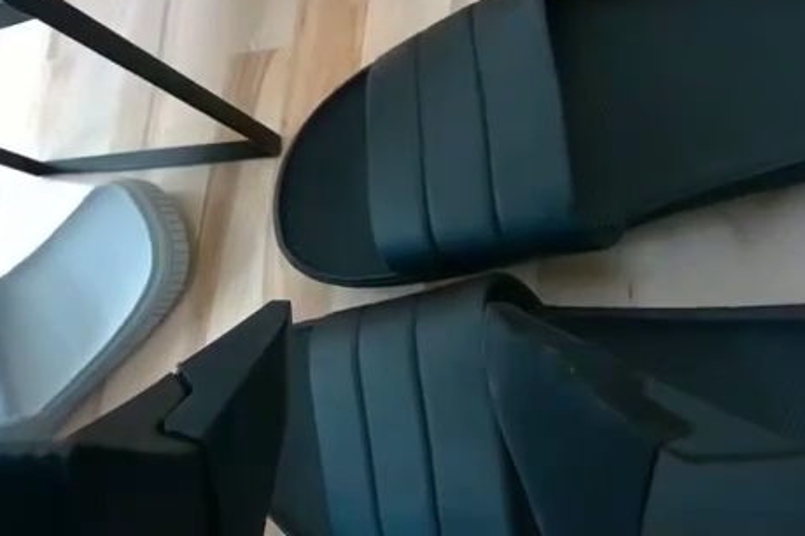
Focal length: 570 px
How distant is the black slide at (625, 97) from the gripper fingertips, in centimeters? Roughly 13.5cm.
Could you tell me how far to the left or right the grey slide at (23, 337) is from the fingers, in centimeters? 19.9cm left.
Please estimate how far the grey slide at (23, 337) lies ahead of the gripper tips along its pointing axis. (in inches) Roughly 7.8in.
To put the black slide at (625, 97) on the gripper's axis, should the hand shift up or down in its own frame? Up.
